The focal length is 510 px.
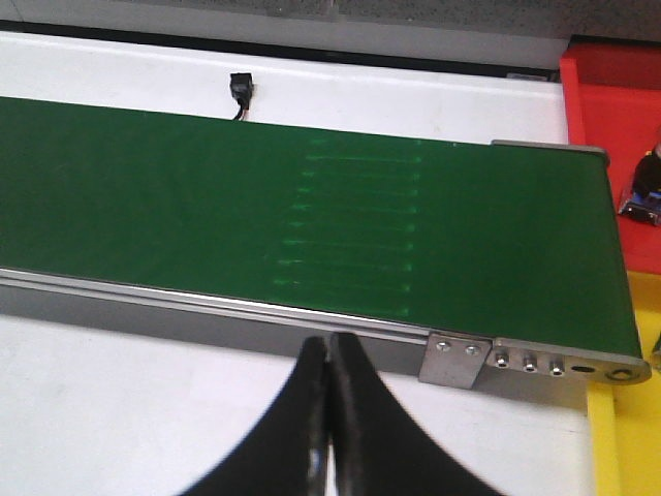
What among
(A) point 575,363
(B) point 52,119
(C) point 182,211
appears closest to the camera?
(A) point 575,363

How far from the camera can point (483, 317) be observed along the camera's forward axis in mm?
281

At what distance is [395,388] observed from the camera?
33.1cm

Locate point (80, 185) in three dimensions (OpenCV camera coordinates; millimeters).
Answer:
(-169, -34, 350)

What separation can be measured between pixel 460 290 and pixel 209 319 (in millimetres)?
154

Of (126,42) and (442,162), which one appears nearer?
(442,162)

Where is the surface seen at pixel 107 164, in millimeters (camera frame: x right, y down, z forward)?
(-154, -50, 360)

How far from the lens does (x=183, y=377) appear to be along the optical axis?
0.340 metres

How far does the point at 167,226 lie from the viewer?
325 mm

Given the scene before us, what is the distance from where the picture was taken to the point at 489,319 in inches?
11.03

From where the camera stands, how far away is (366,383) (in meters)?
0.089

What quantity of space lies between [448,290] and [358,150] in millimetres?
123

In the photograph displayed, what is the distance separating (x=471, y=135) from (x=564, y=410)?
0.247 m

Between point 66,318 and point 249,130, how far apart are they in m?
0.186

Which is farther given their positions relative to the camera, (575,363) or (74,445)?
(74,445)

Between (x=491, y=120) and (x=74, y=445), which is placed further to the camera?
(x=491, y=120)

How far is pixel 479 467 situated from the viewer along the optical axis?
0.988 feet

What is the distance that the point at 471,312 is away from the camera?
28.3 cm

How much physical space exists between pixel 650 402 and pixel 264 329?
24.5cm

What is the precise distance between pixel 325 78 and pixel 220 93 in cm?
10.7

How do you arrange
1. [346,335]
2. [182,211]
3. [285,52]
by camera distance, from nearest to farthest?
[346,335] < [182,211] < [285,52]

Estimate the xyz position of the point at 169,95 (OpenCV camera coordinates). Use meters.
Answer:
(-0.157, -0.140, 0.511)

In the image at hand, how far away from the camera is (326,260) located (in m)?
0.306
